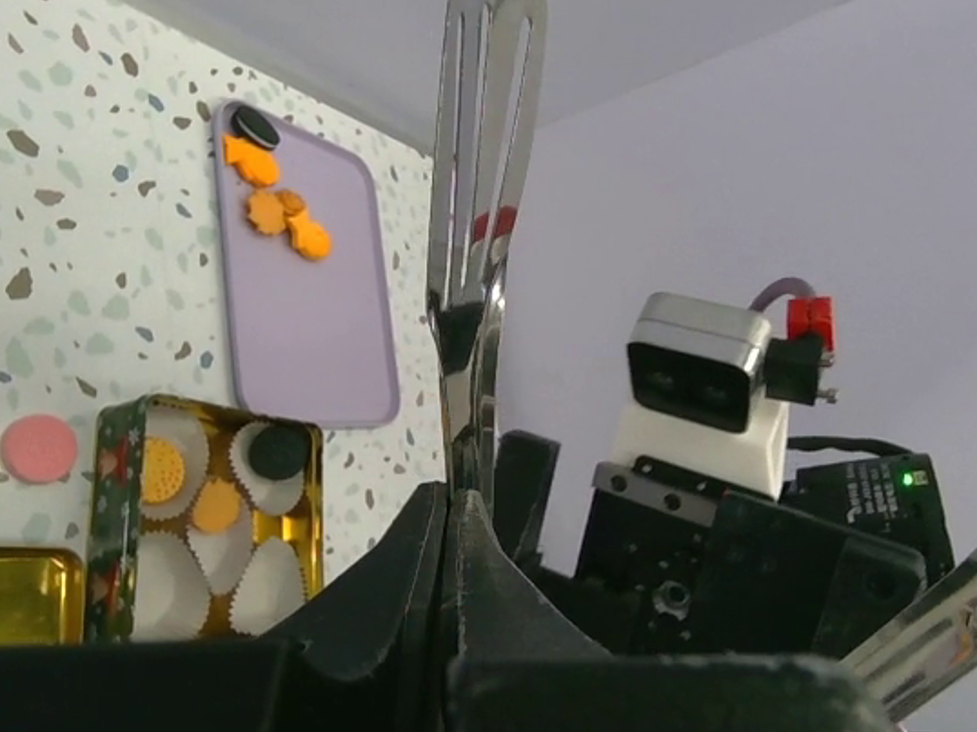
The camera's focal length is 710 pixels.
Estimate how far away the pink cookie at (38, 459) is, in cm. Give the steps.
Actual size: about 4.4 cm
Opposite edges: (38, 415), (38, 484)
Size in pixels = 484 - 415 = 69 px
Depth = focal length * actual size / size in pixels = 710 * 4.4 / 69 = 45.3 cm
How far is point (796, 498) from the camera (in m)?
0.301
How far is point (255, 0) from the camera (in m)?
0.631
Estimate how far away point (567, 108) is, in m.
0.962
